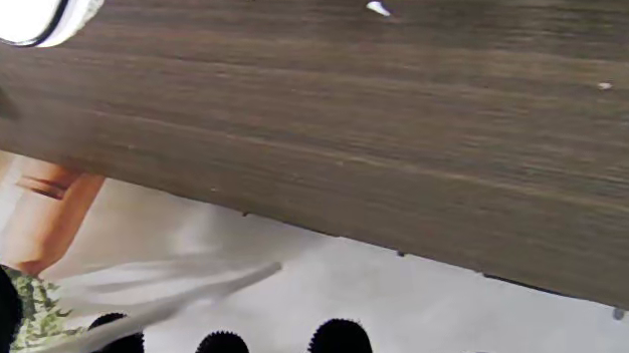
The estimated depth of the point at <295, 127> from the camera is 27.0 cm.
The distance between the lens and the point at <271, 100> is 25.6 cm.
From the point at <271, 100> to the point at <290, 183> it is 7.8 cm.
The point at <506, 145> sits 22.6 cm from the camera.
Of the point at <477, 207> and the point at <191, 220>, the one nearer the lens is the point at <477, 207>.
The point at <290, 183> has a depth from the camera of 32.4 cm.
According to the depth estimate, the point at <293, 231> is 37.2 cm from the camera.
